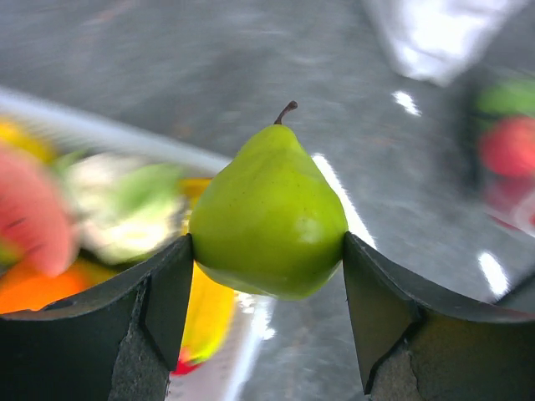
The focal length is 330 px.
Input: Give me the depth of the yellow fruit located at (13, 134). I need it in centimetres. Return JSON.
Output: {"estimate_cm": 28.2}
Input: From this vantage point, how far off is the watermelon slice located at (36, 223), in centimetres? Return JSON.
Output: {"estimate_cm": 26.9}
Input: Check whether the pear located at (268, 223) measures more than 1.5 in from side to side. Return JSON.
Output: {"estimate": true}
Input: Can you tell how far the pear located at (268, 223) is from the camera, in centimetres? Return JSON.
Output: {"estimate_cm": 12.5}
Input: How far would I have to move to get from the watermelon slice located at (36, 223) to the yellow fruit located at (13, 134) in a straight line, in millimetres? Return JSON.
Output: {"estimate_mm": 83}
